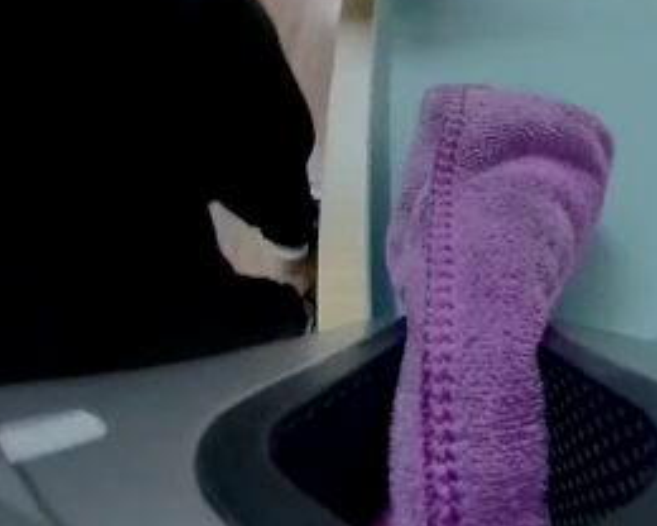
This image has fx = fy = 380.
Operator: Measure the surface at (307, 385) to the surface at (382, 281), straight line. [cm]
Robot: 6.5 cm
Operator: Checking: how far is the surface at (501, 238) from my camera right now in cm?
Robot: 8.8 cm
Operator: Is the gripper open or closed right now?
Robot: I can't tell from this view
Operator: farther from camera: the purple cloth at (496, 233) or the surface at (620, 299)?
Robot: The surface at (620, 299)
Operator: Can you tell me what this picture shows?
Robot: A fuzzy purple cloth with a stitched edge stands up from a dark, perforated piece, with a teal surface behind it and something large and black on the left.
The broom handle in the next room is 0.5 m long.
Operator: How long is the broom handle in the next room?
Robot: 0.5 m
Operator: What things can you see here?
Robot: Purple cloth, dark perforated gripper part, grey surface, black clothing
